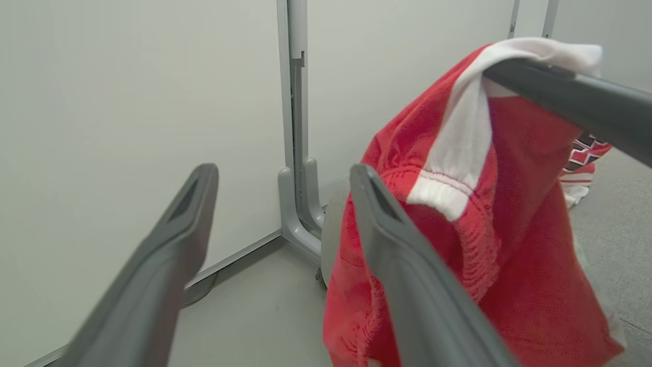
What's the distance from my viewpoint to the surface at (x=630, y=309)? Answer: 0.339 meters
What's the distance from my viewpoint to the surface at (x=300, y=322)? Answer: 0.739 meters
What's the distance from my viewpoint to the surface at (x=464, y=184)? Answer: 0.133 meters
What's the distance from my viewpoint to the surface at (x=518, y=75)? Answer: 0.126 meters
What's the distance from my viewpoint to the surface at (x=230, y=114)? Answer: 0.662 meters
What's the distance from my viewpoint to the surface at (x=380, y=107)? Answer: 0.987 meters
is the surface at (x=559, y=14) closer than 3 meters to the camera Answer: yes
